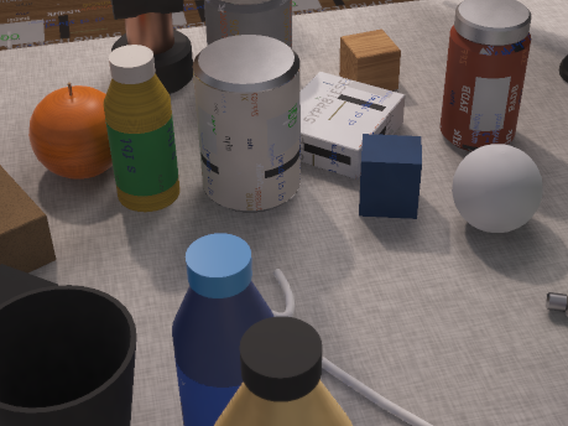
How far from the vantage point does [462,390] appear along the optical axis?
569mm

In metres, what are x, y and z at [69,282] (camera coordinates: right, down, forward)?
(-0.144, 0.047, 0.645)

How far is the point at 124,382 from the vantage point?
485mm

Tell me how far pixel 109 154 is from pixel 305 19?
0.301 meters

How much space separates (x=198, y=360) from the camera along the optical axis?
1.468 feet

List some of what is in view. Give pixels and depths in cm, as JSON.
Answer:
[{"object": "box", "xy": [344, 120], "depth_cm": 74.0}, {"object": "jar", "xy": [485, 71], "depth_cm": 69.9}, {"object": "block", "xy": [390, 176], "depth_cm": 66.9}]

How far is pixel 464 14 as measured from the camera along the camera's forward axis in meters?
0.697

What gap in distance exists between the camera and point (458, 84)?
2.359 feet

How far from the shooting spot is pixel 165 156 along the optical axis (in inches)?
26.75

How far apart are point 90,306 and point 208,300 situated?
0.115 metres

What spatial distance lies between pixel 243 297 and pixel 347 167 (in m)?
0.301

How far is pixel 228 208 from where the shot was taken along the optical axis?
2.286ft

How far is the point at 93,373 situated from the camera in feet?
1.806

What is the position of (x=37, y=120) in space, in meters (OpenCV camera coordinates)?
(-0.180, -0.067, 0.698)
